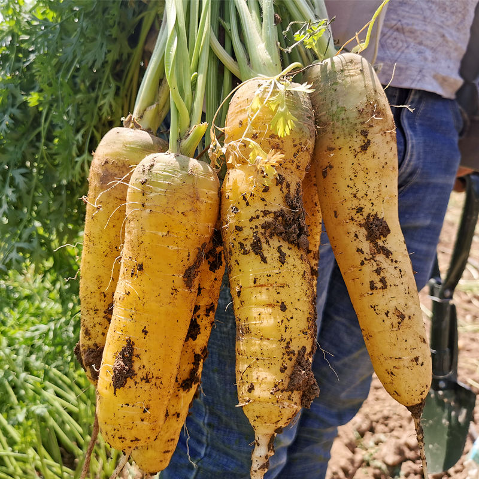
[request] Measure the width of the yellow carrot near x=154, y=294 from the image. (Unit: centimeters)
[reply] 4.8
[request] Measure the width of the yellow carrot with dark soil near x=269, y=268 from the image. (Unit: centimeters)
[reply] 4.8
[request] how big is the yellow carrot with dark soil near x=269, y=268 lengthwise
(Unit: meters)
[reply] 0.237
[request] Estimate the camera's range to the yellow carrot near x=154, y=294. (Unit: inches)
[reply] 13.7
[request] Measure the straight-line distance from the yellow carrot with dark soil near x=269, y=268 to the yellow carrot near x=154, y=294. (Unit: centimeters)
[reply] 7.5
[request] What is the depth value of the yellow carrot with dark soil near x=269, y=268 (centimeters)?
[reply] 33.5
